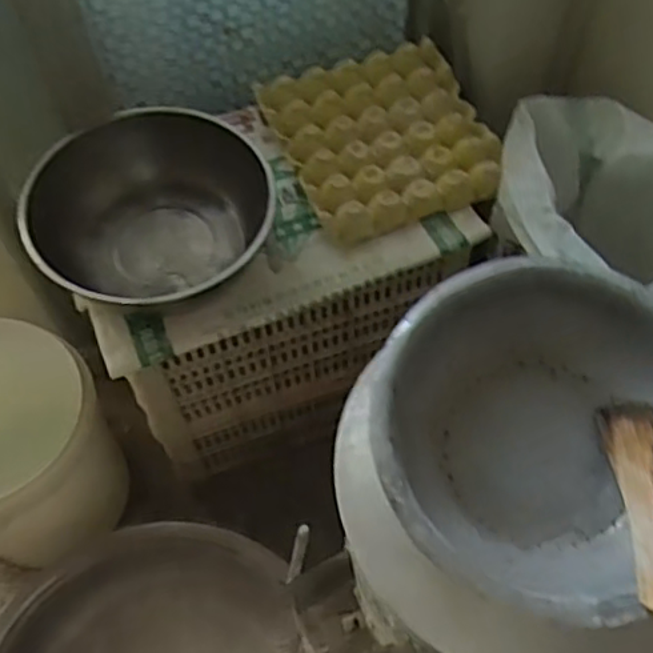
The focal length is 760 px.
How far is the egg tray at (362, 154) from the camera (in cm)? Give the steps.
Endpoints: (294, 169), (475, 109)
True span ≈ 26.4 cm
Span in the image = √((475 - 294)² + (169 - 109)²) = 191 px
Distance = focal length · true span / span in the image = 760 · 26.4 / 191 = 105.0 cm
